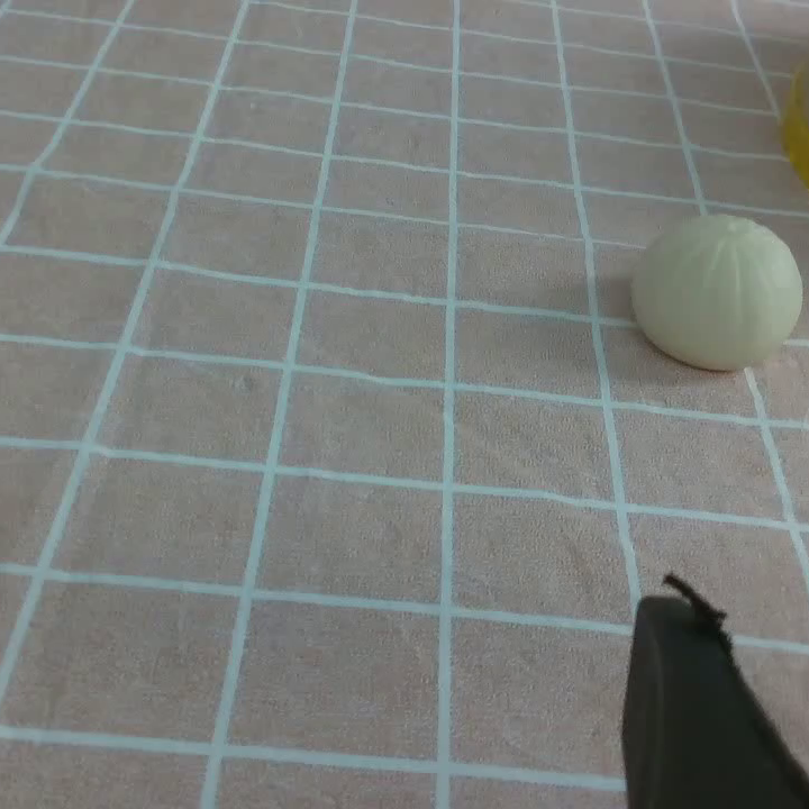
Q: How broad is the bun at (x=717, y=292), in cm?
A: 5.1 centimetres
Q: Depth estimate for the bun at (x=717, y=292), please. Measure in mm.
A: 304 millimetres
